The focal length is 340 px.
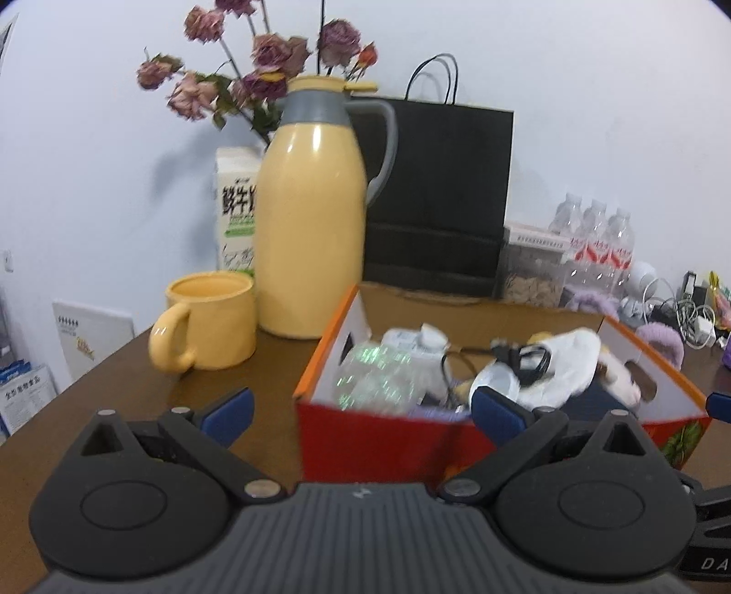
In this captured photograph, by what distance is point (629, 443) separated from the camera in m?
0.07

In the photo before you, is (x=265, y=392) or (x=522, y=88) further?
(x=522, y=88)

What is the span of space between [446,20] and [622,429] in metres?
0.69

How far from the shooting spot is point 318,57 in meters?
0.37

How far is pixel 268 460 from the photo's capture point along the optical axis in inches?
8.49

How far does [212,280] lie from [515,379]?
0.33 metres

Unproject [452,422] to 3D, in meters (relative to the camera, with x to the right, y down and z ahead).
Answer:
(0.046, 0.061, 0.165)

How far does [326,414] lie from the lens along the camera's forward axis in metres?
0.17

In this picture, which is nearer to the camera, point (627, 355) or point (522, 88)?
point (627, 355)

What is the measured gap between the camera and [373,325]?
39.6 cm

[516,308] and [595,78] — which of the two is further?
[595,78]

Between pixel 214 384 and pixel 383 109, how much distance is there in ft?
1.11

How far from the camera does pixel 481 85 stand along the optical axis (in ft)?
1.63

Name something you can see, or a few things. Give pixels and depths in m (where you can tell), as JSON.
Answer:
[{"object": "yellow mug", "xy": [212, 322], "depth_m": 0.299}, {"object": "small white carton", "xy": [411, 341], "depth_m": 0.315}, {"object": "brown table", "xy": [136, 365], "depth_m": 0.299}, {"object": "clear plastic bottle", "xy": [389, 379]}, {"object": "black cable", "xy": [525, 357]}, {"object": "yellow thermos", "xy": [313, 219], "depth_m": 0.357}]

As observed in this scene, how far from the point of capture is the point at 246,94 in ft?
1.43

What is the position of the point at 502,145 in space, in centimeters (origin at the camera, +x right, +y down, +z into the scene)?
(20.2, -23.2, 42.6)

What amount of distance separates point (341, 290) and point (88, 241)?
2.584 ft

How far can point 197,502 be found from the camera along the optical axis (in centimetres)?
5.0
